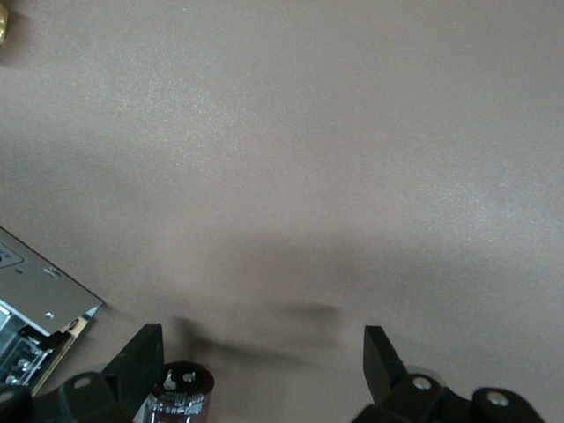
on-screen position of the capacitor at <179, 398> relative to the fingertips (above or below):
below
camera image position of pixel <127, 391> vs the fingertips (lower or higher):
lower
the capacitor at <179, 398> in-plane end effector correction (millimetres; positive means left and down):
(34, 12)
